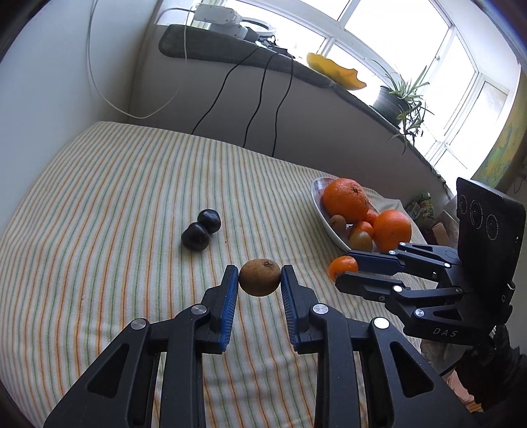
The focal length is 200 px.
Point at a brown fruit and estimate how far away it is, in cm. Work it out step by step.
Pixel: (260, 277)
Edges: (259, 258), (259, 297)
Apparent size = 297 − 258 = 39 px
Physical size ≈ 2.4 cm
Depth = focal length × physical size / apparent size = 200 × 2.4 / 39 = 12.3 cm
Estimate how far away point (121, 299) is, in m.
0.12
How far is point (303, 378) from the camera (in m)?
0.13
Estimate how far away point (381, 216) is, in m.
0.26
